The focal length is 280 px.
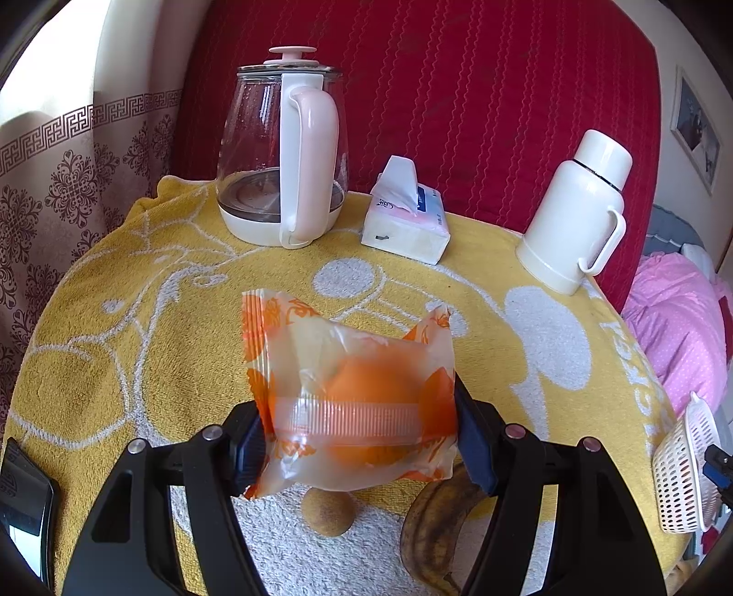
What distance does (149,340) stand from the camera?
0.511 feet

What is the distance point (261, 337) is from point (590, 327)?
1.310ft

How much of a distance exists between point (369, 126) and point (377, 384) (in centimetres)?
69.0

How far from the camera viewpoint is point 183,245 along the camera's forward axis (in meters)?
0.244

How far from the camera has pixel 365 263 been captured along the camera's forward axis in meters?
0.284

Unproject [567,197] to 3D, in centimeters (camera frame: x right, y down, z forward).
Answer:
(27.4, -14.1, 28.6)

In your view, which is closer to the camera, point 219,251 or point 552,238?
point 219,251

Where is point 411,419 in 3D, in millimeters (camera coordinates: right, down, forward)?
(15, 37, 82)

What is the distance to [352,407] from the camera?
0.079m

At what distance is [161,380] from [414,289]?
0.224m

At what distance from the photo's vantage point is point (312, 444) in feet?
0.244

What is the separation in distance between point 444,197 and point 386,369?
0.698 metres

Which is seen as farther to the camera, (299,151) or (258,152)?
(258,152)

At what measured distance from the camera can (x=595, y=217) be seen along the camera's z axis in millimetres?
264

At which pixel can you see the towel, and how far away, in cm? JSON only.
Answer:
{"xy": [137, 367], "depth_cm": 14.1}

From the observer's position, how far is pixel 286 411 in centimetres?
7.9

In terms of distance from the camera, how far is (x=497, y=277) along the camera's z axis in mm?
322

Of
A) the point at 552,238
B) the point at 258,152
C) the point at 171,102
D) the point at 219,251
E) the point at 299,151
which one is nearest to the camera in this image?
the point at 299,151
